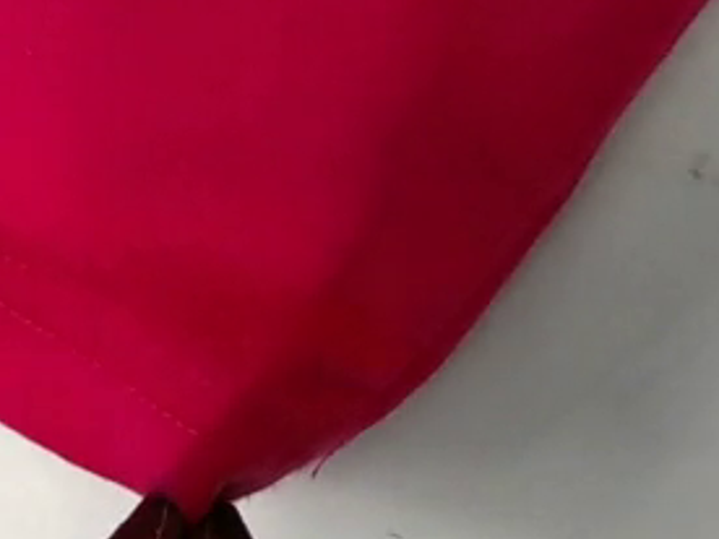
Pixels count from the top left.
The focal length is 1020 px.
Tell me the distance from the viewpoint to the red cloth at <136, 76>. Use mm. about 121 millimetres
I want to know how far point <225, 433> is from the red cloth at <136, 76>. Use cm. about 5.5 centimetres
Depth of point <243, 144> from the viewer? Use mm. about 121 millimetres
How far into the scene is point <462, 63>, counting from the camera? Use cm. about 11.0 centimetres
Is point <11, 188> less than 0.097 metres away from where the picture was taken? nope
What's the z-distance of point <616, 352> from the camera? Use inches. about 5.0 inches
